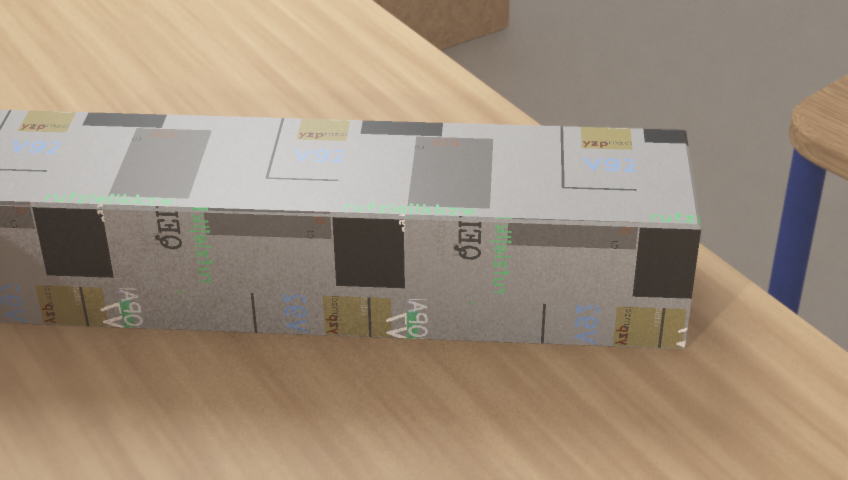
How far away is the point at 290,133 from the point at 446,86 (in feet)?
0.321

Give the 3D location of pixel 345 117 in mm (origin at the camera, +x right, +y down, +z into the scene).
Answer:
(-23, -36, 412)

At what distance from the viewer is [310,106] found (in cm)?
41.7

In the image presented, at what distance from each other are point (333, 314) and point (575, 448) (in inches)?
2.58

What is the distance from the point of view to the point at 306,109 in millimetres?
415

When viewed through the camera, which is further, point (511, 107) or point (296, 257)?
point (511, 107)

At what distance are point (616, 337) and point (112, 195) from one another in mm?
120

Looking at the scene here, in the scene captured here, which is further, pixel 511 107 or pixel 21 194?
pixel 511 107

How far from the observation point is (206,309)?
0.331 metres

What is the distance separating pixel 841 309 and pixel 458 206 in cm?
139.7

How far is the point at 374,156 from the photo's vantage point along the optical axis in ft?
1.082

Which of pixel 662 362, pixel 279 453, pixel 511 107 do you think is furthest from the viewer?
pixel 511 107

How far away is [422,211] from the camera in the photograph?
1.024 ft

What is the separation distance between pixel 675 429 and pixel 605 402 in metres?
0.017

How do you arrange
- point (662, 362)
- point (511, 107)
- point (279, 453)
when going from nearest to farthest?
point (279, 453) → point (662, 362) → point (511, 107)

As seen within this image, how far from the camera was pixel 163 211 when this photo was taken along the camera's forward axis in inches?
12.37

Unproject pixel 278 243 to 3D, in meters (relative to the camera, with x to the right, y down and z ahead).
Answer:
(-0.033, 0.001, 0.317)

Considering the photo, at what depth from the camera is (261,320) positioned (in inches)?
13.06

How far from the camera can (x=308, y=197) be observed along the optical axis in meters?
0.317

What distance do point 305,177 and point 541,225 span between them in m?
0.056

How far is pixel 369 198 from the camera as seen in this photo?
316mm

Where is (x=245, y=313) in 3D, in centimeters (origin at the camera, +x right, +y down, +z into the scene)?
(-4.2, 1.7, 33.1)
